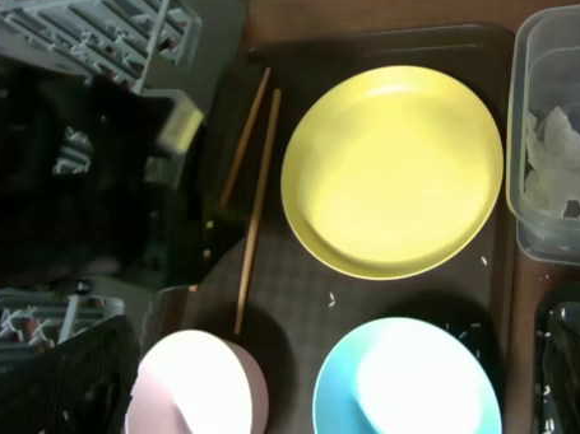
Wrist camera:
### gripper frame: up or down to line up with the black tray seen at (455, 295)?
down

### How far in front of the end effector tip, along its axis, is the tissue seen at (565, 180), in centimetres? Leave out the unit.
19.5

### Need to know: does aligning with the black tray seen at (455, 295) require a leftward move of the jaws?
Nope.

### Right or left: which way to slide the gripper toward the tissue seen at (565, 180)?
right

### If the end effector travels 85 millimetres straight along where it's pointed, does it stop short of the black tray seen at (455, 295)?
Yep.

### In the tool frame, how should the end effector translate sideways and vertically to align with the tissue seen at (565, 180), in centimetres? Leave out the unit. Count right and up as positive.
15.7, -3.3

